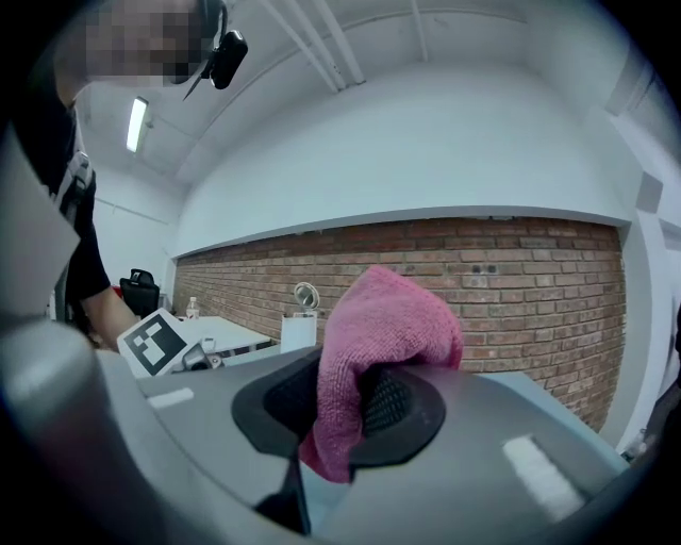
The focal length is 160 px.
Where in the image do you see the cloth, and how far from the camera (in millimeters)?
[378, 341], 76 millimeters

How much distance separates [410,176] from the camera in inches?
24.59

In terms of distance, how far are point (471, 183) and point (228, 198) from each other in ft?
6.263

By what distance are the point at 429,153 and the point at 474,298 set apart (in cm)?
67.8

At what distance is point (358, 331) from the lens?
0.083 m

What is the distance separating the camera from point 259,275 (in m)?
1.113

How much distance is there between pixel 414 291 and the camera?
95 mm

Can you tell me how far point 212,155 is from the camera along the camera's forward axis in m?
1.970

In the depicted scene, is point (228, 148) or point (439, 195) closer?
point (439, 195)

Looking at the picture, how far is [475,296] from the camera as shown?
21.75 inches

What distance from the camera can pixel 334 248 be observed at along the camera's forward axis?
873mm

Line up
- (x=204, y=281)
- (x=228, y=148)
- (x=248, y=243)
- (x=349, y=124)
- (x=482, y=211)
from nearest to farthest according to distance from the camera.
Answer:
1. (x=482, y=211)
2. (x=349, y=124)
3. (x=248, y=243)
4. (x=204, y=281)
5. (x=228, y=148)

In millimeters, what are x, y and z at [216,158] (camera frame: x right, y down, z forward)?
(-2228, -1929, 2036)

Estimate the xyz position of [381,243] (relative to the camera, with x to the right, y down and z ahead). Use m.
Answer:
(0.185, -0.122, 0.768)

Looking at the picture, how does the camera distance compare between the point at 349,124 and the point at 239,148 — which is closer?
the point at 349,124

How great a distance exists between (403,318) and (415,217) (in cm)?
69.6

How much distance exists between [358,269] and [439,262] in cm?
38.3

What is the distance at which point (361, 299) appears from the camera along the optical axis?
0.105 m
